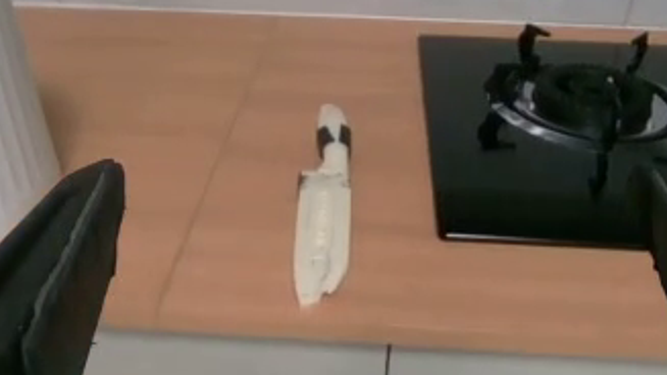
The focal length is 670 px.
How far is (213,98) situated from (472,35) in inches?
13.88

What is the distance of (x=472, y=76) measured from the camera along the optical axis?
731mm

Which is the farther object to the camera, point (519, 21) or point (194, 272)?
point (519, 21)

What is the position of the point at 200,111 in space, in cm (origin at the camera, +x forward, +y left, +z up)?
(66.8, 13.3, 7.6)

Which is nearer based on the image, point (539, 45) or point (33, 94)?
point (33, 94)

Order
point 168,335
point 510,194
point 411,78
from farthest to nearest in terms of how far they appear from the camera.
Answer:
point 411,78 → point 510,194 → point 168,335

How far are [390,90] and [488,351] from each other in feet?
1.168

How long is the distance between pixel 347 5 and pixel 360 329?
22.34 inches

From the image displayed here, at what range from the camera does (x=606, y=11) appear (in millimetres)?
869

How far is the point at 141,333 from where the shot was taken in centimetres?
43.1

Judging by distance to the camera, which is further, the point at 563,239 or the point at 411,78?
the point at 411,78

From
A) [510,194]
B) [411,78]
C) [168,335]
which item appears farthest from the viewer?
[411,78]

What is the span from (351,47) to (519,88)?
218mm

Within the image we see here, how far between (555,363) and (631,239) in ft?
0.447

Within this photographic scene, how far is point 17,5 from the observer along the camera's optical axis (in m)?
0.921

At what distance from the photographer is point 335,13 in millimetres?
895

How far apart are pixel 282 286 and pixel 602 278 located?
22.8cm

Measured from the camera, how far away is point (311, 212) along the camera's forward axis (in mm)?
514

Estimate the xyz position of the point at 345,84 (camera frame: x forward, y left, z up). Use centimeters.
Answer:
(72.3, -1.3, 11.0)

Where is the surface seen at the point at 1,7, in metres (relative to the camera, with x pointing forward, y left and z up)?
(0.445, 0.223, 0.121)

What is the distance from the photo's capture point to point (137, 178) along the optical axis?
56.7 cm

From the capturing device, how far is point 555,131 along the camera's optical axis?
2.070 ft

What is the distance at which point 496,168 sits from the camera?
1.925ft
